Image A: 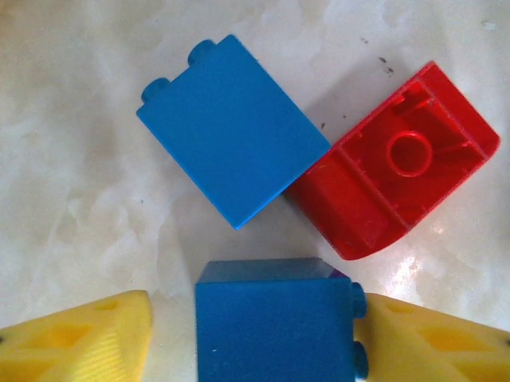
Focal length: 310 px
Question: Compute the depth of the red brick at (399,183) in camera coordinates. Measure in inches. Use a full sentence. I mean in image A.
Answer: The distance from the camera to the red brick at (399,183) is 3.5 in.

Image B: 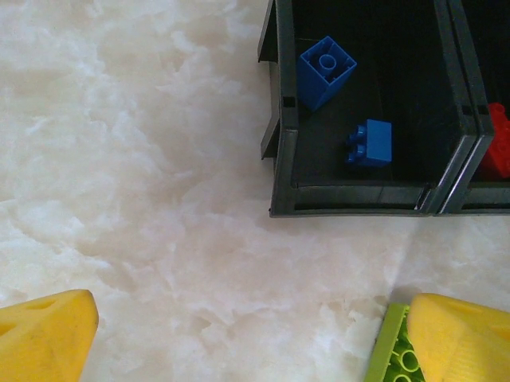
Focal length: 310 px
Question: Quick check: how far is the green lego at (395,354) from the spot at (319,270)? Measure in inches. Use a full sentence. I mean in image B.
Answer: The 3D distance between the green lego at (395,354) and the spot at (319,270) comes to 2.8 in.

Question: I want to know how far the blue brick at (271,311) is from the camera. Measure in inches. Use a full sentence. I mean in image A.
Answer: The blue brick at (271,311) is at a depth of 3.0 in.

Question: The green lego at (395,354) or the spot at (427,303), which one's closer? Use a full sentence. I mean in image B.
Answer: Of the green lego at (395,354) and the spot at (427,303), the one nearer the lens is the spot at (427,303).

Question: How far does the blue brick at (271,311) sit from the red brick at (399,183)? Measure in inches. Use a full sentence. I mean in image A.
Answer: A straight line from the red brick at (399,183) to the blue brick at (271,311) would be 2.0 in long.

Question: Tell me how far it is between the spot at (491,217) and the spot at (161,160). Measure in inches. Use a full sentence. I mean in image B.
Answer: The straight-line distance between the spot at (491,217) and the spot at (161,160) is 10.9 in.

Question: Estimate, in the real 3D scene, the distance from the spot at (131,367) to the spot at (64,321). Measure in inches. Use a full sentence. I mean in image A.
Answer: The real-world distance between the spot at (131,367) and the spot at (64,321) is approximately 1.0 in.

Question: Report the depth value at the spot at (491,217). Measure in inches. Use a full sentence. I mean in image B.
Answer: Seen from the camera, the spot at (491,217) lies at a depth of 10.3 in.

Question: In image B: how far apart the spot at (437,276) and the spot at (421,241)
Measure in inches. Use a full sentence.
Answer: The distance of the spot at (437,276) from the spot at (421,241) is about 1.1 in.

